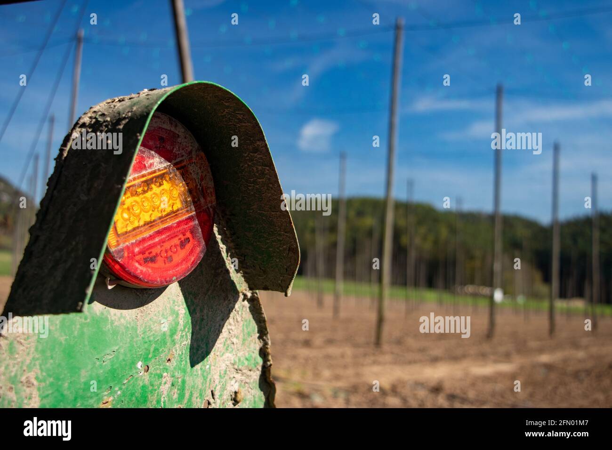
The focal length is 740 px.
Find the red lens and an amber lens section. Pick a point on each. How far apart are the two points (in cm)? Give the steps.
Red lens: pixel (163, 209), depth ~ 61.2 cm
Amber lens section: pixel (150, 205), depth ~ 60.0 cm
Offset in the image plane ~ 0.8 cm
Depth offset = 61.2 - 60.0 = 1.2 cm
Distance = sqrt(offset in the image plane**2 + depth offset**2) = sqrt(0.8**2 + 1.2**2) = 1.4 cm
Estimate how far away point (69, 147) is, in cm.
56.7
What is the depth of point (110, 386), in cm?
58.9
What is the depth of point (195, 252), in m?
0.65
